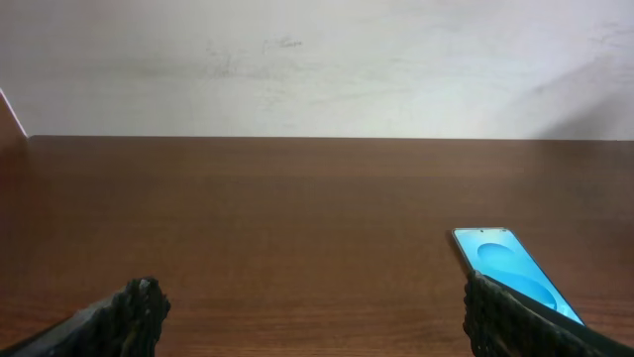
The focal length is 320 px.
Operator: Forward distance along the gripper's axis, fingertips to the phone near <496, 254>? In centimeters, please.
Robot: 19.9 cm.
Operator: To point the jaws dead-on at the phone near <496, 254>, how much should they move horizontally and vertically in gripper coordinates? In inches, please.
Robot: Right: 7.5 in / down: 5.9 in.
